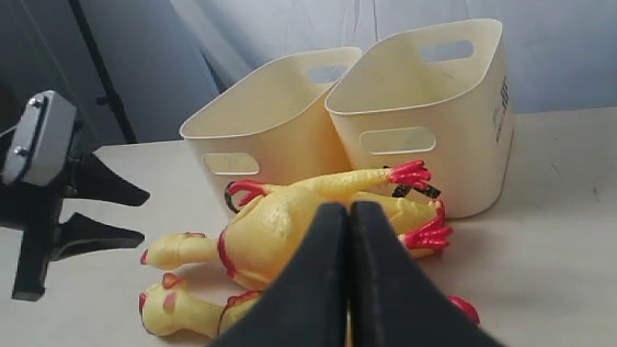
If the gripper moves 20 cm in the direction it points, is it still short of the red feet at pixel column 432, row 235, or not? True or false?

True.

Determine the left-right offset of the red feet at pixel column 432, row 235 from the fingertips. I need it in centimetres.

7.1 cm right.

